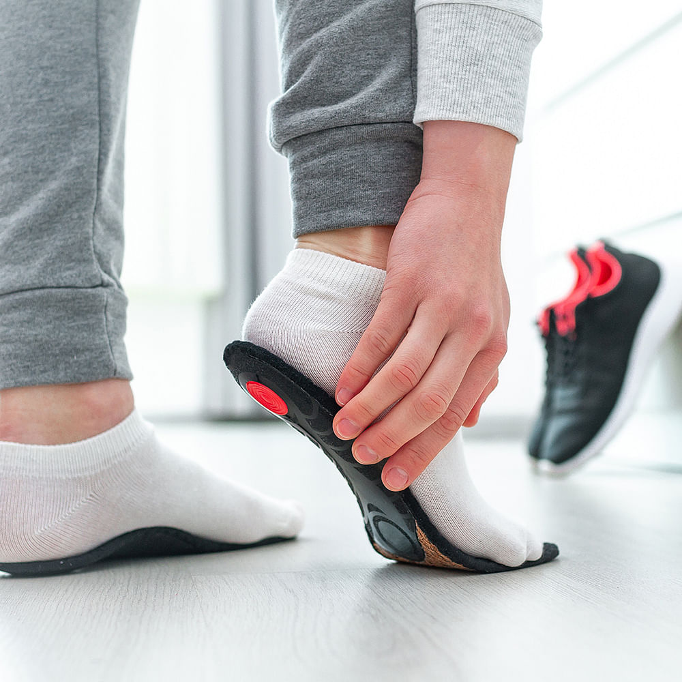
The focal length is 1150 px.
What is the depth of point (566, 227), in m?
1.49
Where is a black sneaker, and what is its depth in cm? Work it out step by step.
Position in the image: (550, 342)
Endpoints: (530, 455), (579, 246)
Apparent size = √((579 − 530)² + (455 − 246)²) = 215 px
Physical size ≈ 23.4 cm
Depth = focal length × physical size / apparent size = 1150 × 23.4 / 215 = 125.2 cm
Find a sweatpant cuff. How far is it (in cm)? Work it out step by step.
Position in the image: (352, 174)
Endpoints: (291, 198), (421, 150)
Apparent size = √((421 − 291)² + (198 − 150)²) = 139 px
Physical size ≈ 7.2 cm
Depth = focal length × physical size / apparent size = 1150 × 7.2 / 139 = 59.6 cm
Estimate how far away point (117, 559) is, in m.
0.68
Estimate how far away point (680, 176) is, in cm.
114.4
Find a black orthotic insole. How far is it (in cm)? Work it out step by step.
Position in the image: (359, 477)
Endpoints: (228, 346), (509, 570)
Apparent size = √((509 − 228)² + (570 − 346)²) = 359 px
Physical size ≈ 18.5 cm
Depth = focal length × physical size / apparent size = 1150 × 18.5 / 359 = 59.3 cm
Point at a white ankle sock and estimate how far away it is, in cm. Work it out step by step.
Position in the image: (321, 352)
Endpoints: (283, 270), (512, 565)
Apparent size = √((512 − 283)² + (565 − 270)²) = 373 px
Physical size ≈ 19.6 cm
Depth = focal length × physical size / apparent size = 1150 × 19.6 / 373 = 60.4 cm
